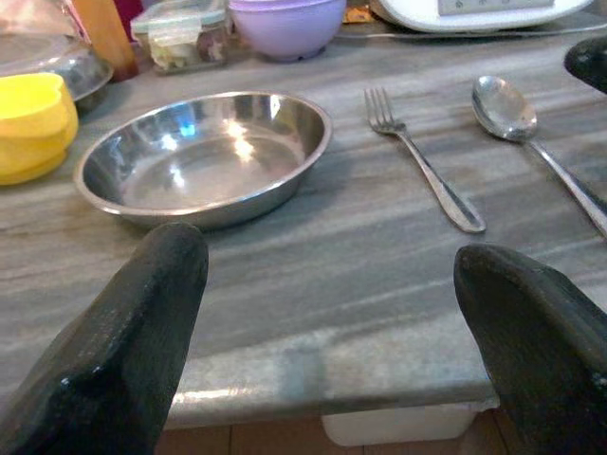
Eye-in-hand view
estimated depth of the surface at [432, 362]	0.152 meters
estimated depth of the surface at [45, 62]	0.378 meters
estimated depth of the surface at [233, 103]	0.302 meters
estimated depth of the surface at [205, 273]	0.101 meters
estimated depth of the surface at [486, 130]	0.291 meters
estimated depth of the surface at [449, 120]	0.311 meters
